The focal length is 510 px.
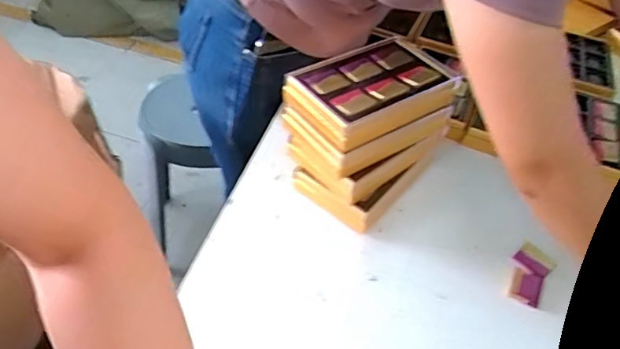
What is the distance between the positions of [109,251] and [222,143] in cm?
52.6

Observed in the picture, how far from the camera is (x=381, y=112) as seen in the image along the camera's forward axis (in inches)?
20.90

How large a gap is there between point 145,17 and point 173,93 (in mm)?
981

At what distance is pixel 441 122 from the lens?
24.27 inches

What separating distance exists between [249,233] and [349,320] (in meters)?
0.15

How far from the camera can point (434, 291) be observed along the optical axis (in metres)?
0.55

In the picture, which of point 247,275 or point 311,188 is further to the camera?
point 311,188

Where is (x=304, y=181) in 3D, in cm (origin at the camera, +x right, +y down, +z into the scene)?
(-0.6, 0.9, 61.8)

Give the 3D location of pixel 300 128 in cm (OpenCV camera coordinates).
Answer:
(-1.1, -5.2, 58.4)

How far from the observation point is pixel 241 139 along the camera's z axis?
2.512 ft

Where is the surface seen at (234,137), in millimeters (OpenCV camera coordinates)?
(-112, -56, 767)

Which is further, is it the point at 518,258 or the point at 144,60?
the point at 144,60

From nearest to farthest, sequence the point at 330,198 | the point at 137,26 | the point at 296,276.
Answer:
the point at 296,276
the point at 330,198
the point at 137,26

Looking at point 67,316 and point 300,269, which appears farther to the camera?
point 300,269

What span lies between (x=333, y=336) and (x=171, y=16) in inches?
76.22

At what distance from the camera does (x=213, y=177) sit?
1.64 m

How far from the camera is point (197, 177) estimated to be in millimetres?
1711

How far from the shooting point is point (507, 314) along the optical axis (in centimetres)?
54.2

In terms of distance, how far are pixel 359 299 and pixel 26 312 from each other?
0.38 meters

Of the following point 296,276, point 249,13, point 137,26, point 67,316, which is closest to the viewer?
point 67,316

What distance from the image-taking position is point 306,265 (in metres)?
0.56

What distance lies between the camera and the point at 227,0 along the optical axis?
2.243 ft

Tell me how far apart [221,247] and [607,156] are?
54.6 centimetres
